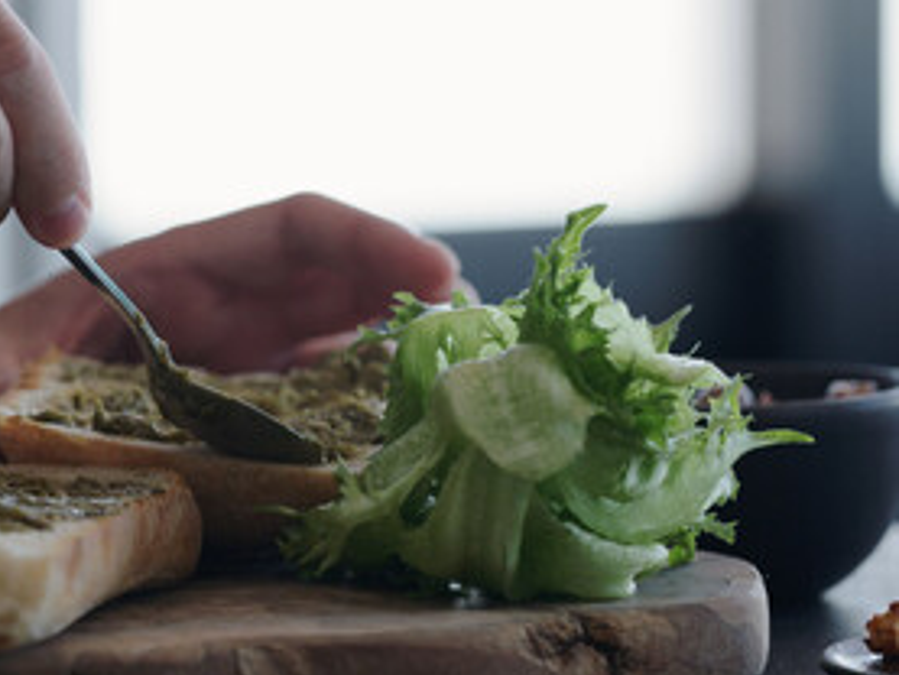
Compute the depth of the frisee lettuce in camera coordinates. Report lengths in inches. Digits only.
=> 22.6
